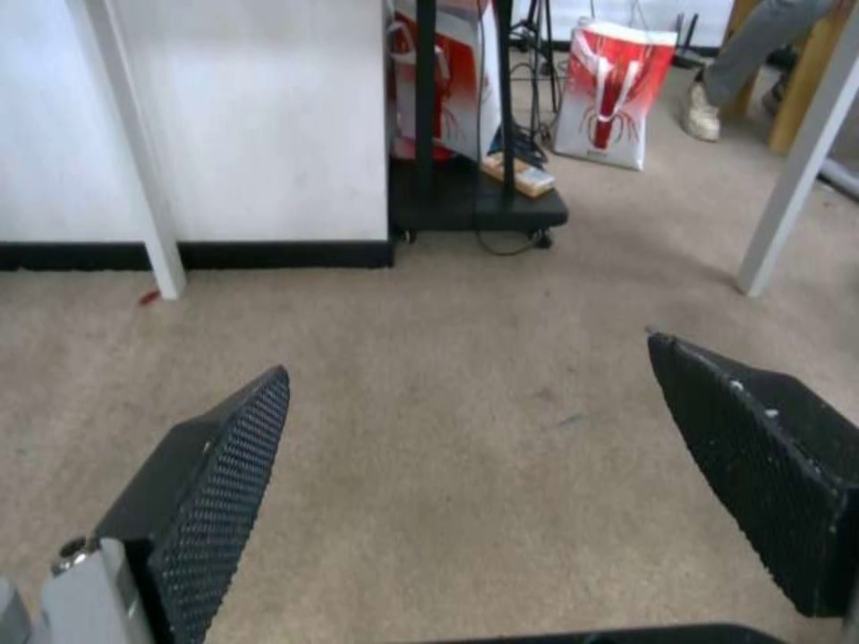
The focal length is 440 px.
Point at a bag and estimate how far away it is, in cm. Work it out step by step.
Pixel: (618, 63)
Opposite edges: (566, 83), (654, 100)
Size in pixels = √((654 - 566)² + (100 - 83)²) = 90 px
Actual size ≈ 26.0 cm
Depth = focal length · actual size / size in pixels = 440 · 26.0 / 90 = 127.1 cm
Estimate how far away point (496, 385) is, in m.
0.72
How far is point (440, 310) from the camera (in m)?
0.85
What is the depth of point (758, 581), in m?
0.51
